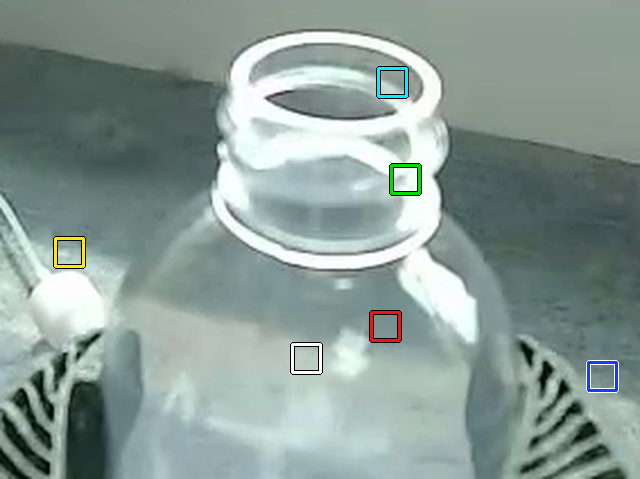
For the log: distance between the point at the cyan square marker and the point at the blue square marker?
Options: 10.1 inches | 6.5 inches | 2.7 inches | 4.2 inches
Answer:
10.1 inches
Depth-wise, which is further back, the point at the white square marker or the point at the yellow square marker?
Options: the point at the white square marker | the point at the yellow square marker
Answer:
the point at the yellow square marker
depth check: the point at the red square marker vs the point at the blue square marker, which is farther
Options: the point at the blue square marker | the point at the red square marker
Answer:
the point at the blue square marker
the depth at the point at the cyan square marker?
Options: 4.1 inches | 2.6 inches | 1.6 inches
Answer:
4.1 inches
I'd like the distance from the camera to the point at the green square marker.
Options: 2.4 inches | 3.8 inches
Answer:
3.8 inches
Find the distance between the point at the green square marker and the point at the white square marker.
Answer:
0.8 inches
